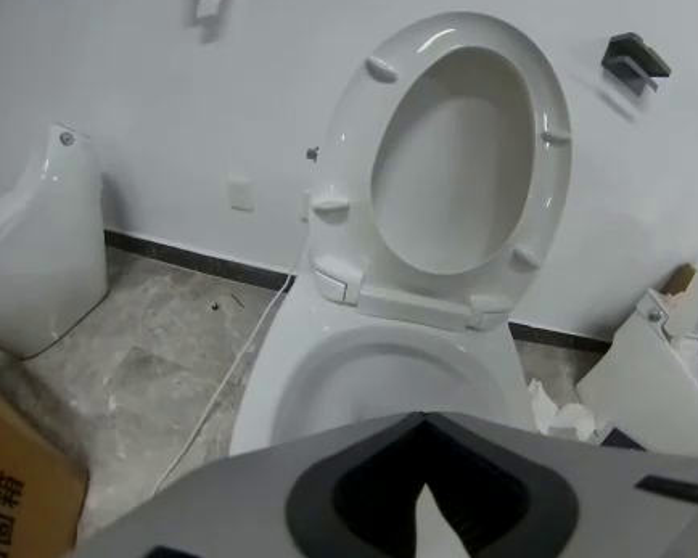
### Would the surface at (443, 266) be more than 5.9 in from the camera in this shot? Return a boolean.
true

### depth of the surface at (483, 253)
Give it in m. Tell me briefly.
The depth of the surface at (483, 253) is 0.309 m.

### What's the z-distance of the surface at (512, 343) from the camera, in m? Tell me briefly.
The surface at (512, 343) is at a depth of 0.333 m.

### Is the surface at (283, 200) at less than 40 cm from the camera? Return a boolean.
false

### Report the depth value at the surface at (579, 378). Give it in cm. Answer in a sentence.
From the viewpoint of this photo, the surface at (579, 378) is 67.0 cm away.

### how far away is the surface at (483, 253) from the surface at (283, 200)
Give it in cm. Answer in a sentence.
The segment joining the surface at (283, 200) and the surface at (483, 253) has a length of 60.9 cm.

